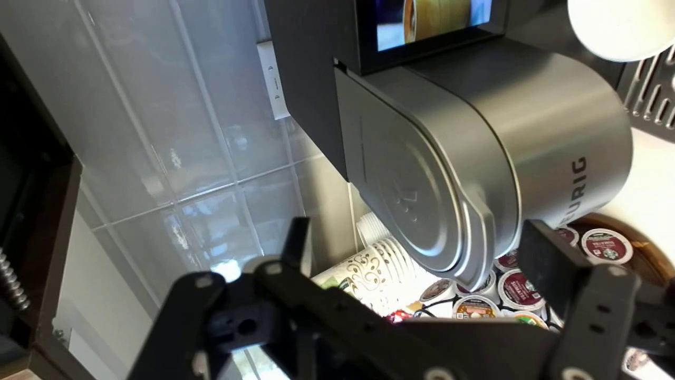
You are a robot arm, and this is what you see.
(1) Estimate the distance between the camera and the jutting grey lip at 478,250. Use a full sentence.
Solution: Measured from the camera, the jutting grey lip at 478,250 is 203 millimetres away.
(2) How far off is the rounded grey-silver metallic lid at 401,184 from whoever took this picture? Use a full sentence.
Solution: The camera is separated from the rounded grey-silver metallic lid at 401,184 by 255 millimetres.
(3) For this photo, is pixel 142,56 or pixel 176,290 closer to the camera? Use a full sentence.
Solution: Between pixel 142,56 and pixel 176,290, the lens is nearest to pixel 176,290.
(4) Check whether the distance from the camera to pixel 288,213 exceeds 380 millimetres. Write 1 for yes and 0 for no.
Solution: 1
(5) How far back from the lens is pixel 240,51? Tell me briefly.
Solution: The range from the camera to pixel 240,51 is 551 millimetres.
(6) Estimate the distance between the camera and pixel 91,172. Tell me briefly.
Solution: The depth at pixel 91,172 is 552 millimetres.
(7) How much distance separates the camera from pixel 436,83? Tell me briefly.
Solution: The range from the camera to pixel 436,83 is 243 millimetres.
